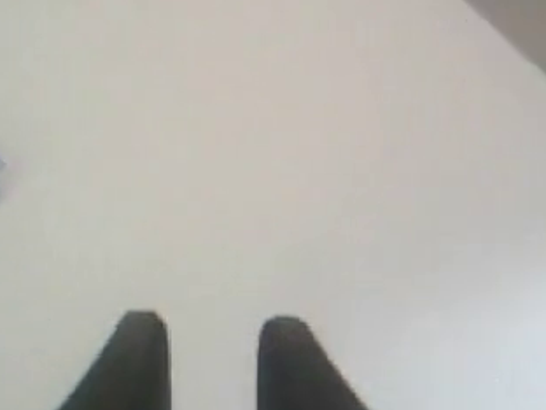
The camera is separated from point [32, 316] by 21.3 cm.
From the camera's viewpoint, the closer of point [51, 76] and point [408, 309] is point [51, 76].
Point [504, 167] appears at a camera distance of 36.0 cm.
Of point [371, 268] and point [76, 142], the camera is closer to point [76, 142].
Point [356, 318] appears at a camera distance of 27.7 cm.
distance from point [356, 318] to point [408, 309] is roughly 2.4 cm
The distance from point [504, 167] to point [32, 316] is 21.7 cm.
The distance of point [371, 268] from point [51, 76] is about 12.2 cm.
